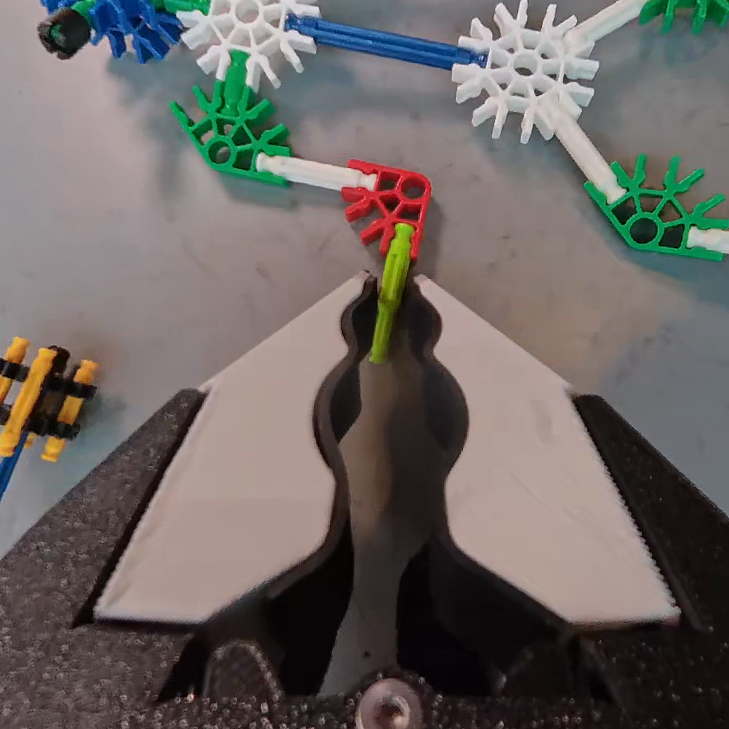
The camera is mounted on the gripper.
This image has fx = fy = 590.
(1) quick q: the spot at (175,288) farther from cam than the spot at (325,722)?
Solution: Yes.
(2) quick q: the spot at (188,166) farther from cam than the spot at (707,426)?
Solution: Yes.
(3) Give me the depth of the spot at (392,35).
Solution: 15.2cm.
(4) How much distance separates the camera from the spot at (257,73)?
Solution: 15.9cm.
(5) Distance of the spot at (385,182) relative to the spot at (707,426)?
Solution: 10.4cm.
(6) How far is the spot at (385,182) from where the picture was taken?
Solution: 15.9cm.
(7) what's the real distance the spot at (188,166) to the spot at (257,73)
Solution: 3.3cm.
